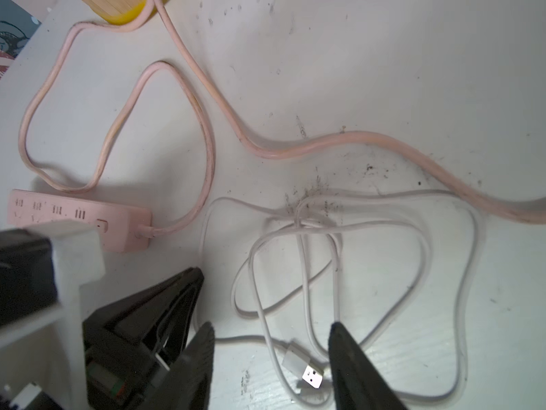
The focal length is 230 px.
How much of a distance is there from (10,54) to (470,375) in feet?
2.397

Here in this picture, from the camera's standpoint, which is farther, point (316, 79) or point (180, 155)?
point (180, 155)

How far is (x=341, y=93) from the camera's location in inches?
7.15

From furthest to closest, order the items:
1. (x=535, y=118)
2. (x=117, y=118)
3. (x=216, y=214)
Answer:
(x=117, y=118) → (x=216, y=214) → (x=535, y=118)

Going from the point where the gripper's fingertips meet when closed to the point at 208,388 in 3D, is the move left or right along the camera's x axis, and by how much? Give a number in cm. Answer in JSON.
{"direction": "left", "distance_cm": 2.4}

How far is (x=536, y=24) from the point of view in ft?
0.466

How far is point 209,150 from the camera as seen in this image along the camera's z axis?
8.47 inches

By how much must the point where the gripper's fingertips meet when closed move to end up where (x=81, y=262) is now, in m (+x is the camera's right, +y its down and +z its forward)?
(-0.092, -0.024, 0.014)

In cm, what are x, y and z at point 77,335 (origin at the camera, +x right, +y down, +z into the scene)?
(-9.3, 5.8, 10.8)

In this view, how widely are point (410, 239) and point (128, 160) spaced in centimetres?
28.9

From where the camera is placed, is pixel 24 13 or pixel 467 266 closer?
pixel 467 266

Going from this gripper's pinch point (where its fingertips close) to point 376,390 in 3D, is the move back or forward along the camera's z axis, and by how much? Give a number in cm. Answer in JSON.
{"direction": "back", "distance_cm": 3.3}

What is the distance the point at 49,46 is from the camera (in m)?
0.333

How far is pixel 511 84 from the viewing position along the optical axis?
0.476 feet

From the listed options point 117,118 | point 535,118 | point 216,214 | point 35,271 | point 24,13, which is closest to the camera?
point 35,271

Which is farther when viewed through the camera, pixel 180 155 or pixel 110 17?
pixel 110 17

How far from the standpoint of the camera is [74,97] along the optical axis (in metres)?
0.305

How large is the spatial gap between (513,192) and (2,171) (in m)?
0.626

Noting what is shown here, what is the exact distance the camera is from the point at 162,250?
238mm

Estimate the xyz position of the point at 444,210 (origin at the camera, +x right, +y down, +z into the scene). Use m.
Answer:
(0.114, 0.003, 0.154)

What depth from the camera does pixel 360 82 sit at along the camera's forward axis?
0.581ft

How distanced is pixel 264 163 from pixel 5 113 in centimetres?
47.5

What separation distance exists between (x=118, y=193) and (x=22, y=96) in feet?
0.905

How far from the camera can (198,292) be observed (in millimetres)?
209

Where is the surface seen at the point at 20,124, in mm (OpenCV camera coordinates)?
(-396, -117, 352)

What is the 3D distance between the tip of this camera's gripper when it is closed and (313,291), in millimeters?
93

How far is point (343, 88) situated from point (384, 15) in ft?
0.184
